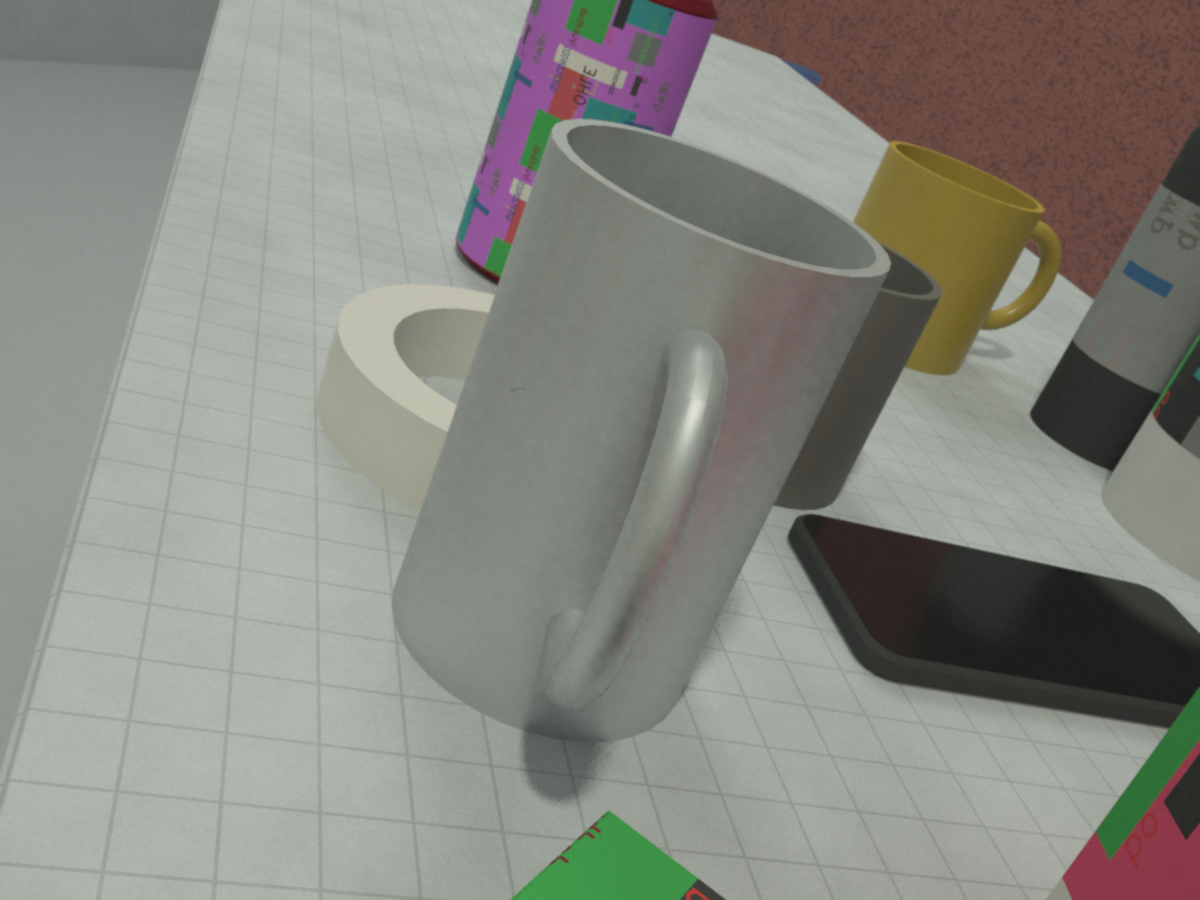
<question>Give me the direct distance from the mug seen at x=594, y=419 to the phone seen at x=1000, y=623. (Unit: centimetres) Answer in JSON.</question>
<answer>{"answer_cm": 18.6}</answer>
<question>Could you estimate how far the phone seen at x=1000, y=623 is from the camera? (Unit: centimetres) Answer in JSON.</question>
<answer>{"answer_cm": 36.1}</answer>
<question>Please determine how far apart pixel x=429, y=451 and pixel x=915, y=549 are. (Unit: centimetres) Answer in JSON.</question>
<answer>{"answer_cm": 16.1}</answer>
